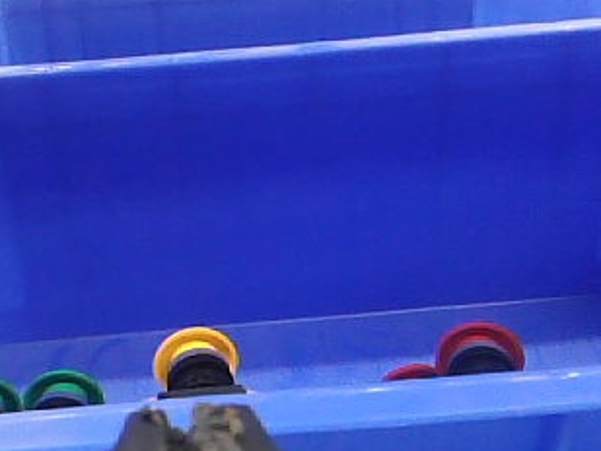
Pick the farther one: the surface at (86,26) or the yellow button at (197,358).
surface at (86,26)
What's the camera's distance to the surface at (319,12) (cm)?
81.4
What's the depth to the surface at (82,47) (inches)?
31.1
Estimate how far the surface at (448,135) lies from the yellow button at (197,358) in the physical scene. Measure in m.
0.195
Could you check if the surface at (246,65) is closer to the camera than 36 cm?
no
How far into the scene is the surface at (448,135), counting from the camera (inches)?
20.5
